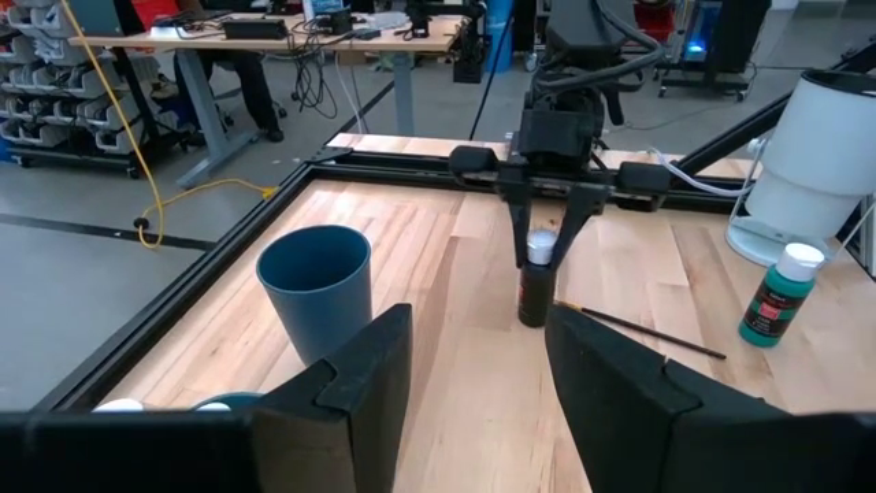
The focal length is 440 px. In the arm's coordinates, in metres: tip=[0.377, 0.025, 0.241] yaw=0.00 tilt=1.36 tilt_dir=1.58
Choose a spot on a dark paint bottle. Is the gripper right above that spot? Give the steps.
Dark paint bottle: at (535, 280)
Where the gripper would land: below the picture
Offset right in the picture ~ 0.071 m
Offset up in the picture ~ 0.243 m
Picture right, in the arm's axes = (cos(yaw), sin(yaw)) = (cos(0.00), sin(0.00)) = (1.000, 0.000)
Picture up, in the arm's axes = (-sin(yaw), cos(yaw)) = (0.000, 1.000)
Move = offset right * picture right + offset up * picture up = 0.071 * (1.000, 0.000) + 0.243 * (0.000, 1.000) = (0.071, 0.243) m
Target = tip + move = (0.377, 0.025) + (0.071, 0.243) = (0.448, 0.268) m
Length of the move = sqrt(0.071**2 + 0.243**2) = 0.253 m
Lined up (within 0.02 m)? 0.253 >= 0.02, so no
